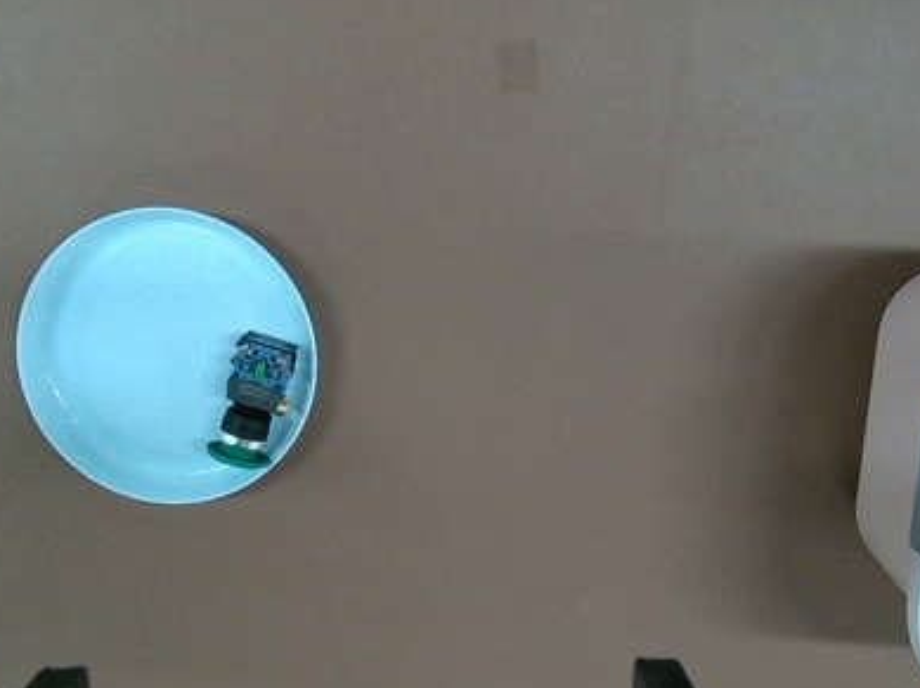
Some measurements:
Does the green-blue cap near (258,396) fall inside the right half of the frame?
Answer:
no
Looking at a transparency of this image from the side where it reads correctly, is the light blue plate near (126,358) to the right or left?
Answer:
left
